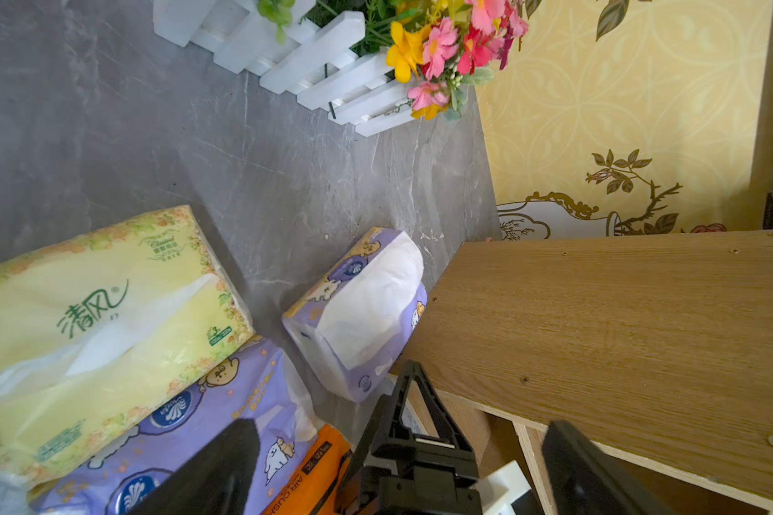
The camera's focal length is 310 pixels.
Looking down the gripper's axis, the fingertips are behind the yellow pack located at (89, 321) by 6 centimetres.
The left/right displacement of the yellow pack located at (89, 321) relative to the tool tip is 15 centimetres to the left.
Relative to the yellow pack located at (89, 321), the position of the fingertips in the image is lower.
